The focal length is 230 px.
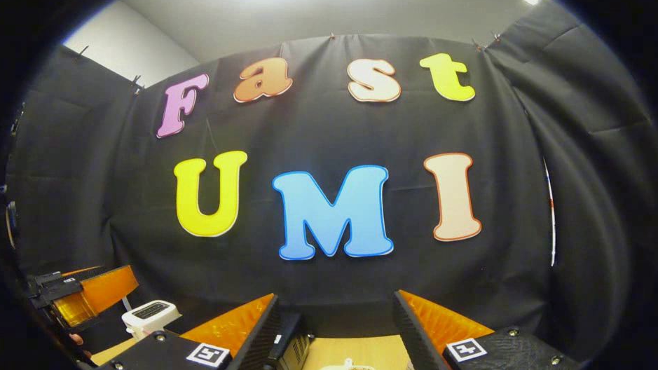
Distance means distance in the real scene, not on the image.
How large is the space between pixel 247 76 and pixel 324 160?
1.770ft

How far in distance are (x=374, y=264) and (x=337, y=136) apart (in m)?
0.45

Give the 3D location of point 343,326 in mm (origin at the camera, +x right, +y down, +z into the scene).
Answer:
(47, 515, 582)

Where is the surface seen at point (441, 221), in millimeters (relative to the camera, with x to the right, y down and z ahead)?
(331, 115, 591)

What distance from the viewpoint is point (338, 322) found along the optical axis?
0.58 meters

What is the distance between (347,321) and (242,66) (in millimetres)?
1188

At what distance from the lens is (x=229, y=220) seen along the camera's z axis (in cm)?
66.2

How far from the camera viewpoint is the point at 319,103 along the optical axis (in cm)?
70.6

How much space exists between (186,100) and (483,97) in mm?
1202

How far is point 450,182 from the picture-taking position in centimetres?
60.5

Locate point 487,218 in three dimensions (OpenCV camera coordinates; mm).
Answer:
(499, 109, 566)

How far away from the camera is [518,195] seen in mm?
545

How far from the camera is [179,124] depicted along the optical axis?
737 millimetres

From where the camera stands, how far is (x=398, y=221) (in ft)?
2.00

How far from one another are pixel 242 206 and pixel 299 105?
422 mm

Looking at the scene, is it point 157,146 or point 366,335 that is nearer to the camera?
point 366,335

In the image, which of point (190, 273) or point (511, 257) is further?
point (190, 273)

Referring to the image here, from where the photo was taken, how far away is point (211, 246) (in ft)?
2.16

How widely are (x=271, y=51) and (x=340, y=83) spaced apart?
0.41 meters

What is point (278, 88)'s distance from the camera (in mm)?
740
